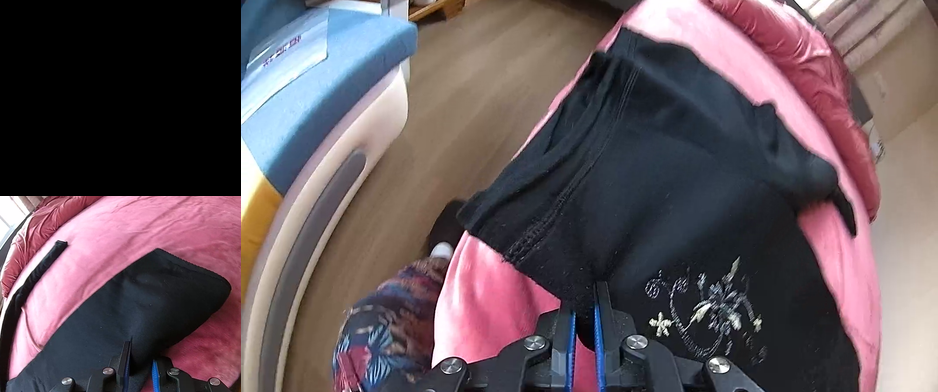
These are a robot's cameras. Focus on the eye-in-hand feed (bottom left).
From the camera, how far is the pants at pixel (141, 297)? 13.9 cm, roughly.
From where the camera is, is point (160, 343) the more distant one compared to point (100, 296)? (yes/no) no
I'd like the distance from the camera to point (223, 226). Estimated at 16.7 cm.
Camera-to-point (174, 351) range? Close to 10.8 cm.
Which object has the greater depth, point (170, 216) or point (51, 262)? Farther: point (51, 262)
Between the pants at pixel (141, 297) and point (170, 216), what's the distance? 22.8 cm
